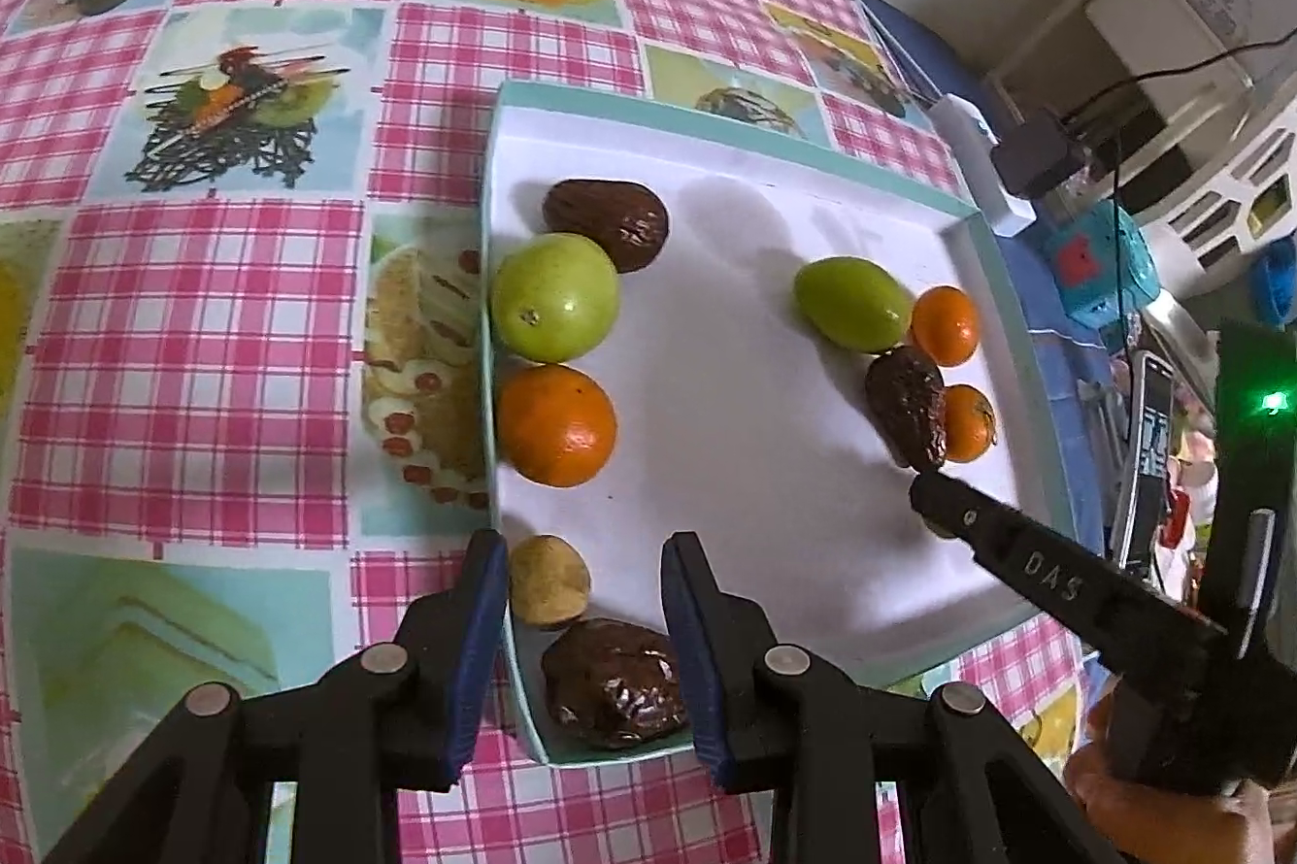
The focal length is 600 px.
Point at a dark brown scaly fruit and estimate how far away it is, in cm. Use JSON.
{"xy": [619, 216], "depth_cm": 19.9}
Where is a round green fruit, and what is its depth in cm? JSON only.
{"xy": [555, 290], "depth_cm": 16.4}
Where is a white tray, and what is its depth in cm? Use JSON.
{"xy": [749, 444], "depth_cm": 21.5}
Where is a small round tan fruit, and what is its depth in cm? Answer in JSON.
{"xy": [549, 580], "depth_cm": 15.6}
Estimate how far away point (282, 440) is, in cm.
16.7
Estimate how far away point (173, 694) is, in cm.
12.7
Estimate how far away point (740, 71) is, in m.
0.296
